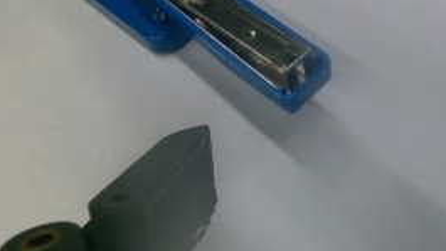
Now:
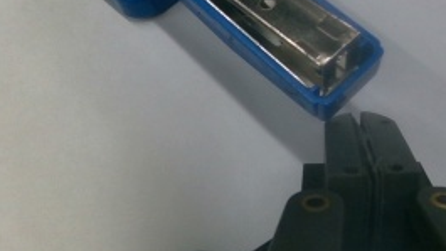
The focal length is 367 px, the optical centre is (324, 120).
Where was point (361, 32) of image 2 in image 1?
[314, 50]
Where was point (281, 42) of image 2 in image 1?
[260, 60]
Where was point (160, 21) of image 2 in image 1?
[179, 54]
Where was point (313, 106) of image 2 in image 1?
[282, 102]
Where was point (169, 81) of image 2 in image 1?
[185, 97]
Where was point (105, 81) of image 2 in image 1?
[138, 100]
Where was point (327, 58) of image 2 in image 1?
[288, 67]
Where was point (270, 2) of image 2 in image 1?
[252, 33]
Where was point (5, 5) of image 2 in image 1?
[67, 50]
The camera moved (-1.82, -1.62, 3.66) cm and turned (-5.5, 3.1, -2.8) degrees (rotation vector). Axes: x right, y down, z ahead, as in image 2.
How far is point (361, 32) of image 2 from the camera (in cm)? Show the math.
In image 1: (314, 50)
Lens distortion: small
Corrected for the turn = (314, 50) rotated by (5.5, -3.1, 2.8) degrees = (298, 12)
Parallax in x = 298 - 361 = -63 px
Pixels from centre = 298 - 324 = -26 px
Depth = (focal length * move right - pixels from centre * move ahead) / parallax = (367 * (-1.82) - (-26) * 3.66) / (-63) = (-667.94 - (-95.16)) / (-63) = -572.78 / (-63) = 9.1 cm
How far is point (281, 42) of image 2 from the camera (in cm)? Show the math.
In image 1: (260, 60)
Lens distortion: small
Corrected for the turn = (260, 60) rotated by (5.5, -3.1, 2.8) degrees = (242, 19)
Parallax in x = 242 - 281 = -39 px
Pixels from centre = 242 - 324 = -82 px
Depth = (focal length * move right - pixels from centre * move ahead) / parallax = (367 * (-1.82) - (-82) * 3.66) / (-39) = (-667.94 - (-300.12)) / (-39) = -367.82 / (-39) = 9.4 cm
